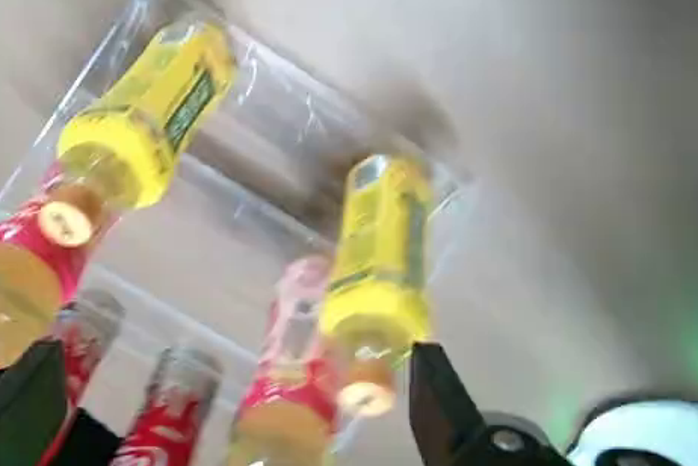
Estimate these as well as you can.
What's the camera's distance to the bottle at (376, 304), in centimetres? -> approx. 35 centimetres
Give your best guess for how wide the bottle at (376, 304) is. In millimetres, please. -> approx. 61 millimetres
